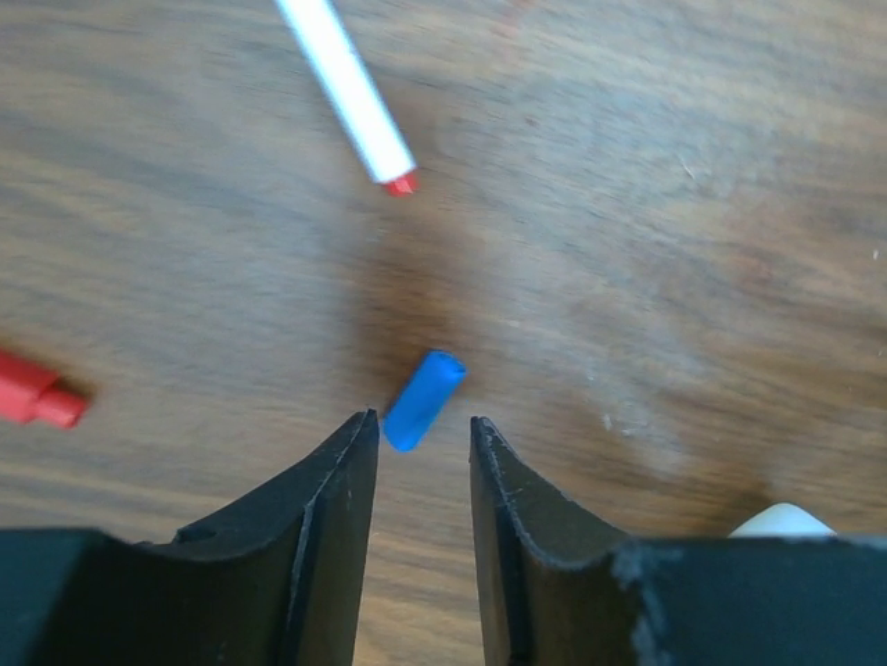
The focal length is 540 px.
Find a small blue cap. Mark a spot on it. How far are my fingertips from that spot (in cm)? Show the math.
Where the fingertips would meet: at (422, 426), depth: about 14.8 cm
Small blue cap: at (441, 373), depth: about 15.8 cm
Forward = object depth - fingertip depth = 15.8 - 14.8 = 1.0 cm
Right of the fingertips: about 0.5 cm
Down from the fingertips: about -1.4 cm
Total distance = sqrt(forward^2 + right^2 + down^2) = sqrt(1.0^2 + 0.5^2 + (-1.4)^2) = 1.8 cm
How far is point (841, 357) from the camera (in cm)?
17.1
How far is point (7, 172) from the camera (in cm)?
13.6
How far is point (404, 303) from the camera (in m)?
0.156
